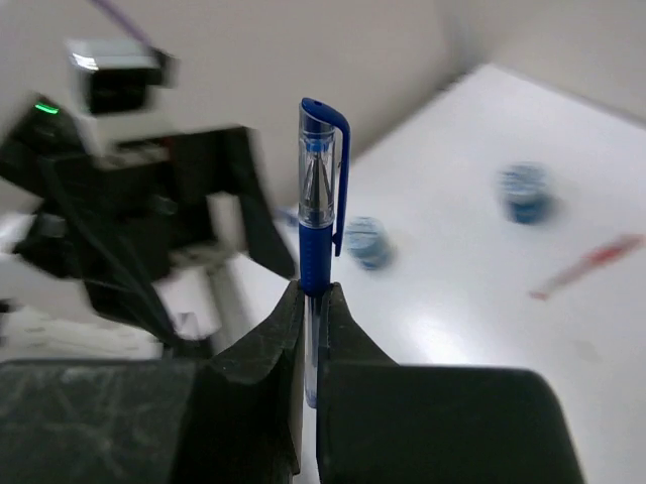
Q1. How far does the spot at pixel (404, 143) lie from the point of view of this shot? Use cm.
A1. approx. 79.4 cm

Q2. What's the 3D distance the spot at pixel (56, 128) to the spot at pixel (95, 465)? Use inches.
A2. approx. 12.6 in

